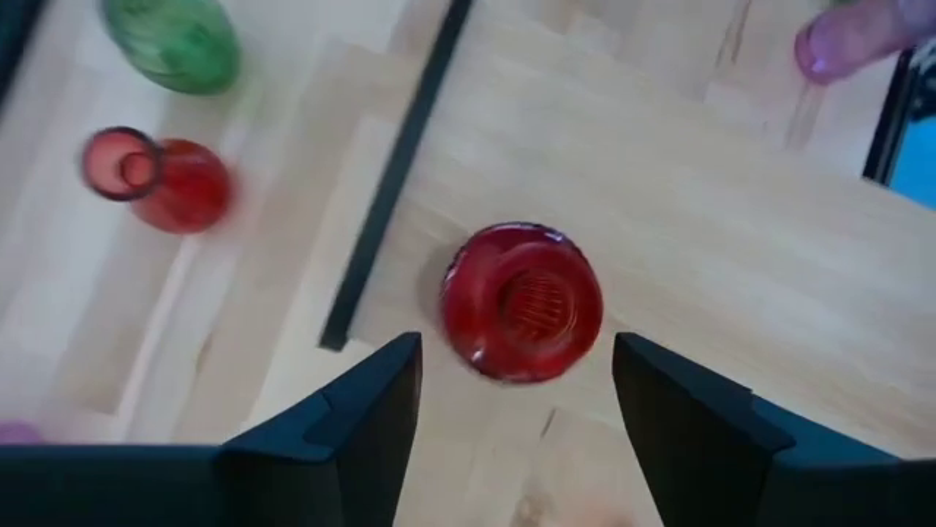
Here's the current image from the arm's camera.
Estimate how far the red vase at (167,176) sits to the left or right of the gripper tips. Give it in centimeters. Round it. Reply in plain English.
The left-right offset of the red vase at (167,176) with respect to the end effector is 20 centimeters to the left.
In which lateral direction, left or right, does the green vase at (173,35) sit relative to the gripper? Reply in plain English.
With respect to the fingers, the green vase at (173,35) is located on the left.
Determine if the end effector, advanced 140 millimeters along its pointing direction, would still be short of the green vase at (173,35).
Yes
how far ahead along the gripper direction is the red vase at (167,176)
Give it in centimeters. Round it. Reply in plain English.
The forward offset of the red vase at (167,176) from the gripper's fingertips along the tool axis is 20 centimeters.
